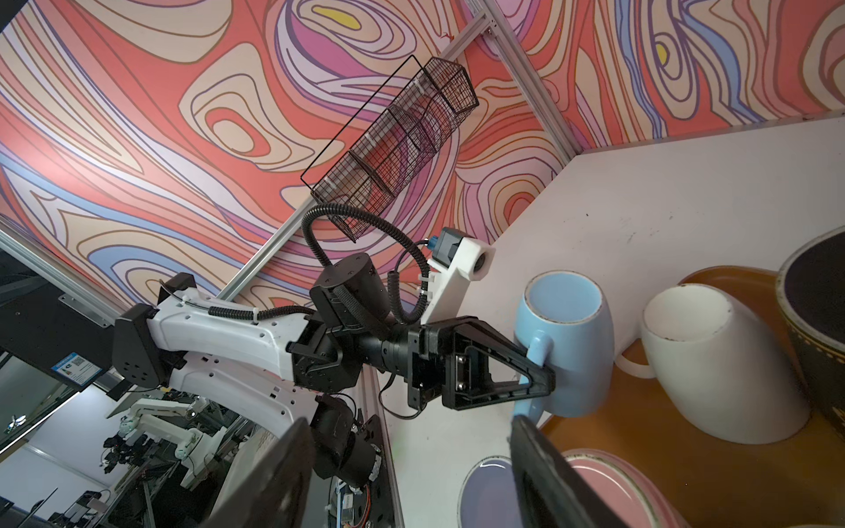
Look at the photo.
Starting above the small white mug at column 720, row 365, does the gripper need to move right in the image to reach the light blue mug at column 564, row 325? No.
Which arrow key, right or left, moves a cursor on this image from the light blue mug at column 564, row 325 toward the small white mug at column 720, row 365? Right.
